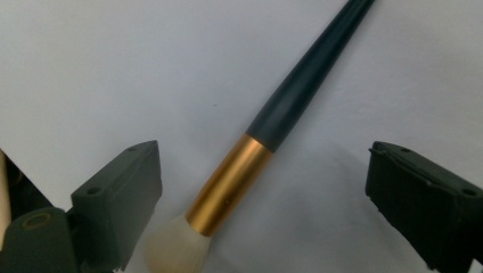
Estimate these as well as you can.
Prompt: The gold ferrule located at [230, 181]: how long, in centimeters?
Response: 5cm

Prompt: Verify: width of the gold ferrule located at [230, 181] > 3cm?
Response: No

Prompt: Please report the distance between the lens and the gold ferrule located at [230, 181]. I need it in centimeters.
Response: 11cm

